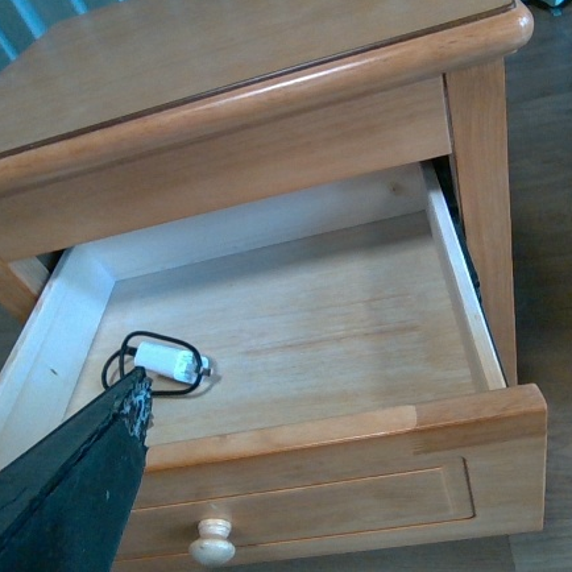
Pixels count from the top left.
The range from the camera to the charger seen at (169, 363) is 0.409 m.
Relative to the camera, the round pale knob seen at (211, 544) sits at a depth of 0.287 m.
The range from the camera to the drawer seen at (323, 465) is 0.257 m.
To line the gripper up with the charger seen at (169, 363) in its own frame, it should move 0.120 m left and 0.203 m down.
